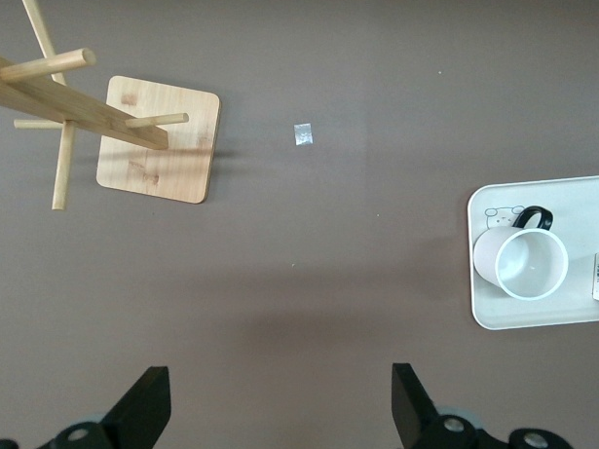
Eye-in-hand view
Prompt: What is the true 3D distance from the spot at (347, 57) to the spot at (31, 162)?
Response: 490 millimeters

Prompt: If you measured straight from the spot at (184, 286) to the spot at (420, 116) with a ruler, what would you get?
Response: 433 millimeters

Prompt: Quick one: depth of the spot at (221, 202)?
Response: 564 millimeters

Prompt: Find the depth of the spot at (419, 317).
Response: 570 millimeters

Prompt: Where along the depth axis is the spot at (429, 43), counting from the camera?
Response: 540 millimeters

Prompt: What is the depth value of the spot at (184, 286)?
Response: 575 millimeters

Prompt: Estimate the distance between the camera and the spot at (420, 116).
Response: 549 millimeters

